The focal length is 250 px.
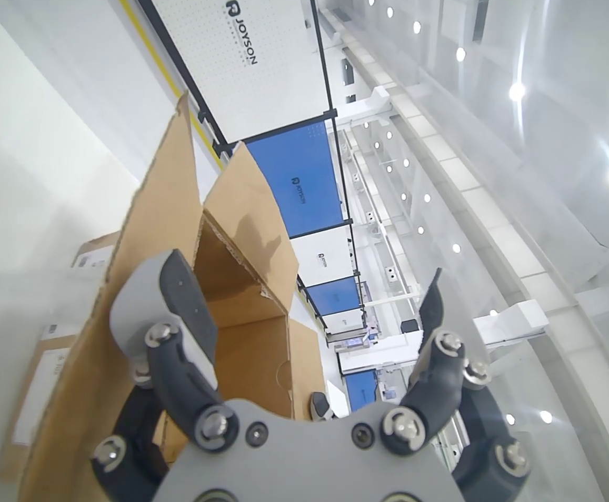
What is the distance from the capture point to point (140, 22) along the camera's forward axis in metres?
1.509

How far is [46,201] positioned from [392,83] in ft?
23.810

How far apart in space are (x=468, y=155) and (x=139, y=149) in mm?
5433

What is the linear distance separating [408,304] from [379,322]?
0.844 m

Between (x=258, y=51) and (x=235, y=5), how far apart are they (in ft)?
0.954

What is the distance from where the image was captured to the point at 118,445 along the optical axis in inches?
2.41

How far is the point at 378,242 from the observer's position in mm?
6710

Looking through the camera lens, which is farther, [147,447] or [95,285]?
[95,285]

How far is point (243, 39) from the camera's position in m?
1.714

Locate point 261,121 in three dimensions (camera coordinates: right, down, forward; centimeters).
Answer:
(-37.5, -112.8, 220.5)

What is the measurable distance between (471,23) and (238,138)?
4.370 meters

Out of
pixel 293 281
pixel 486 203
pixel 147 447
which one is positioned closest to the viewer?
pixel 147 447

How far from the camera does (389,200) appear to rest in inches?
271.57

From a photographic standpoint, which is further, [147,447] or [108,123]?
[108,123]

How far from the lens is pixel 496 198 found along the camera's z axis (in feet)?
14.185

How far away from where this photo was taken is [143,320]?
0.082 meters

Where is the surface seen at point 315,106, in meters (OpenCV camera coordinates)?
(0.094, -1.225, 2.137)

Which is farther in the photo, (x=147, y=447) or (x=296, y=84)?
(x=296, y=84)

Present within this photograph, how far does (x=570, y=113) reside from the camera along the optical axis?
8.984 feet

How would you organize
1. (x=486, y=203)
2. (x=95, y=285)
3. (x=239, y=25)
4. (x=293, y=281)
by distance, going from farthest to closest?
(x=486, y=203), (x=239, y=25), (x=293, y=281), (x=95, y=285)

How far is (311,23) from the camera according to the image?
1.733 meters

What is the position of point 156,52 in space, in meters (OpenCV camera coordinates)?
(-0.992, -1.325, 1.641)

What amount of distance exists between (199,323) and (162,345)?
0.081ft
